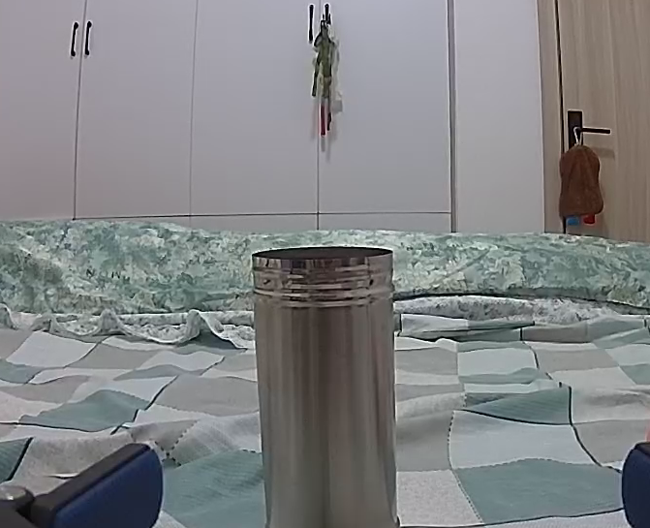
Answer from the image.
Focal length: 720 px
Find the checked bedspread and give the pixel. (495, 478)
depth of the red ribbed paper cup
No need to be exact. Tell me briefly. I can't spot any red ribbed paper cup.
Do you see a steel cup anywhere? Yes
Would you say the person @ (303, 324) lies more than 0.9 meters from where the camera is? No person in view, so I can't say.
